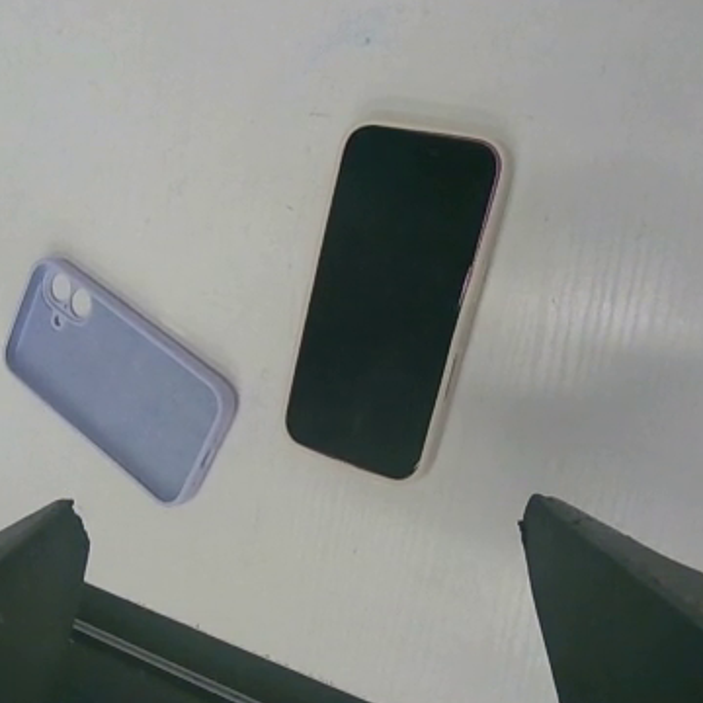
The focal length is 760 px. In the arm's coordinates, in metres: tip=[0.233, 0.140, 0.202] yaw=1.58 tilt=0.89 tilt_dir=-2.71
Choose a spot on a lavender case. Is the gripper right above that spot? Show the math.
Lavender case: pixel (118, 379)
Where the gripper would land: (520, 425)
Gap right in the picture: about -0.217 m
Gap up in the picture: about 0.016 m
Picture right, in the arm's axes = (cos(yaw), sin(yaw)) = (cos(1.58), sin(1.58)) = (-0.009, 1.000)
Picture up, in the arm's axes = (-sin(yaw), cos(yaw)) = (-1.000, -0.009)
Move = gap right * picture right + gap up * picture up = -0.217 * (-0.009, 1.000) + 0.016 * (-1.000, -0.009) = (-0.014, -0.217) m
Target = tip + move = (0.233, 0.140) + (-0.014, -0.217) = (0.219, -0.077) m
Length of the move = sqrt((-0.014)^2 + (-0.217)^2) = 0.217 m
Lined up (within 0.02 m)? 0.217 >= 0.02, so no
